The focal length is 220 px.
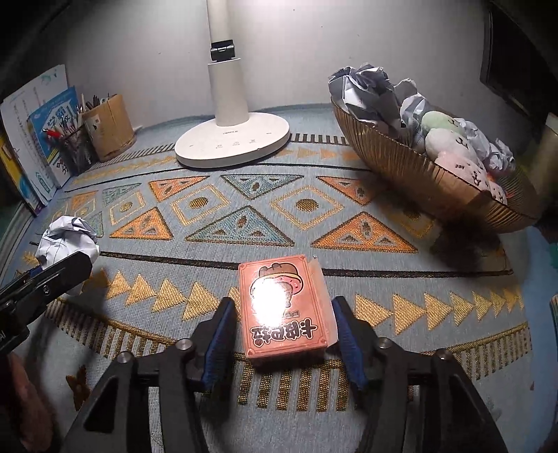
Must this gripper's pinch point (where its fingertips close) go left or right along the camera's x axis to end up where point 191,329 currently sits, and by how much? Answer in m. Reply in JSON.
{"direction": "left", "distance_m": 0.057}

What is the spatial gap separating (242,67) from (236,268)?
0.325 metres

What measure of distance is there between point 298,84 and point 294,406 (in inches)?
15.50

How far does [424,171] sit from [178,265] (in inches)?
7.18

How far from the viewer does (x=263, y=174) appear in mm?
212

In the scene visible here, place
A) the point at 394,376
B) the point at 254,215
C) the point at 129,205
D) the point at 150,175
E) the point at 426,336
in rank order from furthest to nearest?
the point at 150,175 → the point at 129,205 → the point at 254,215 → the point at 426,336 → the point at 394,376

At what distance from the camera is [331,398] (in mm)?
93

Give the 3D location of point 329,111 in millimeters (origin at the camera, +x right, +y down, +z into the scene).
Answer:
(80, -227, 302)

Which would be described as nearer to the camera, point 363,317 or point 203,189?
point 363,317

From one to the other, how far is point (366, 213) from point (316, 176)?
0.065 meters

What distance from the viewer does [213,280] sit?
14.1 centimetres

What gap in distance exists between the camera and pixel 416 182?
0.120 m

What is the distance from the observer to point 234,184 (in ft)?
0.670

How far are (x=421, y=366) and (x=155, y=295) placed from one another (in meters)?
0.163

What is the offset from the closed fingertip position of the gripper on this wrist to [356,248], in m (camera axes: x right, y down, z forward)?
(0.054, -0.036, 0.023)

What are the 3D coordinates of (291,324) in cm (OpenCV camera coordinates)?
(0.5, 3.8, 10.0)

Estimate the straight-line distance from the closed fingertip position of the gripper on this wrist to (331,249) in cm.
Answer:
5.5

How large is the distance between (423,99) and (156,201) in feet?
0.960

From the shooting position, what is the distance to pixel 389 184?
0.200 m

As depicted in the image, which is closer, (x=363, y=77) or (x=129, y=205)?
(x=363, y=77)

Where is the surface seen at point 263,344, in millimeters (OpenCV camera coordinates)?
(-9, 47, 95)

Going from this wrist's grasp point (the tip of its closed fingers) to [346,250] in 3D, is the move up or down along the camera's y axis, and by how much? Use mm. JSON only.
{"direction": "up", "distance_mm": 34}

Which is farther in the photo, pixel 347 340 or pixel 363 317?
pixel 363 317

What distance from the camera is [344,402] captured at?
91 millimetres

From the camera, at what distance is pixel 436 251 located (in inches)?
5.78

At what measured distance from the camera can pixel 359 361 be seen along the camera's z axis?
71mm

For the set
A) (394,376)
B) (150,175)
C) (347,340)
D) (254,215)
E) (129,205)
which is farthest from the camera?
(150,175)
